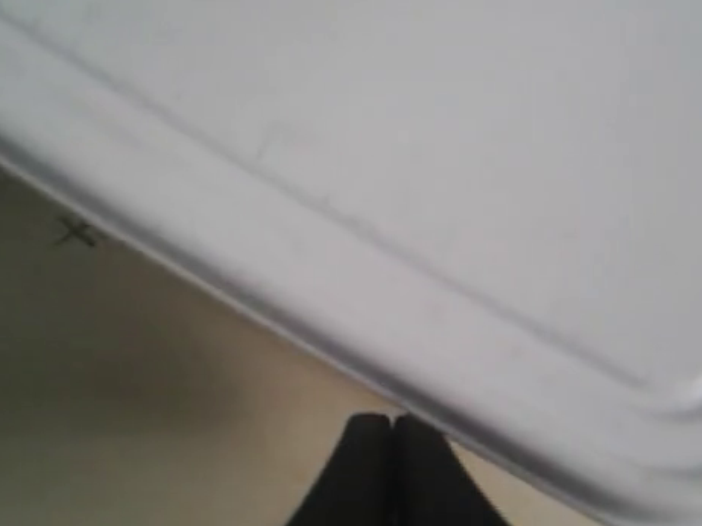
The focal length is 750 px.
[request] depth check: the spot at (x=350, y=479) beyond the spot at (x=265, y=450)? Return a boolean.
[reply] false
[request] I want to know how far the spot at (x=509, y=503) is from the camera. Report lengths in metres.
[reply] About 0.151 metres from the camera.
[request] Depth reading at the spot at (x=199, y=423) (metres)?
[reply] Approximately 0.154 metres.
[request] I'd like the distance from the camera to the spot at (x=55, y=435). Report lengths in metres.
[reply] Looks like 0.154 metres.
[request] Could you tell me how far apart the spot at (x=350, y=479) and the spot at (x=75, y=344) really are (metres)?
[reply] Around 0.087 metres, point to point.
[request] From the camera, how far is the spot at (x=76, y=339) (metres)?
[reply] The camera is 0.159 metres from the spot at (x=76, y=339).
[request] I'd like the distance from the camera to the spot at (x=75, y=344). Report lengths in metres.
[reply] I'd estimate 0.159 metres.
